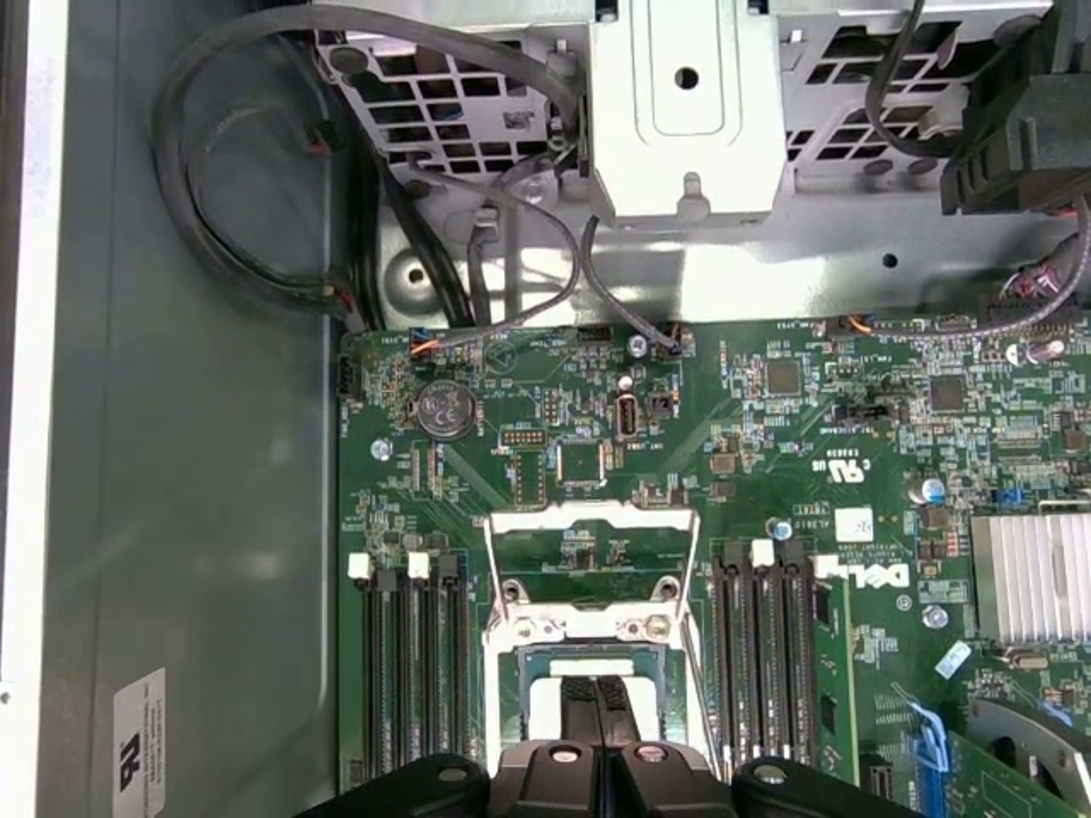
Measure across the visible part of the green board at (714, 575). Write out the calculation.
Physical span ≈ 14.5 cm
Opposite edges: (713, 735), (716, 325)
Span in pixels = √((716 - 713)² + (735 - 325)²) = 410 px
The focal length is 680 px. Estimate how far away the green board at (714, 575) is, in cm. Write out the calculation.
Distance = focal length · physical span / span in pixels = 680 · 14.5 / 410 = 24.0 cm
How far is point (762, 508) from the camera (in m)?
0.240
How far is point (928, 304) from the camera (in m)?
0.258
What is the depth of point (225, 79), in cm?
17.0
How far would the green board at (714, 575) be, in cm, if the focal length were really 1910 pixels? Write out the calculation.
Distance = focal length · physical span / span in pixels = 1910 · 14.5 / 410 = 67.5 cm
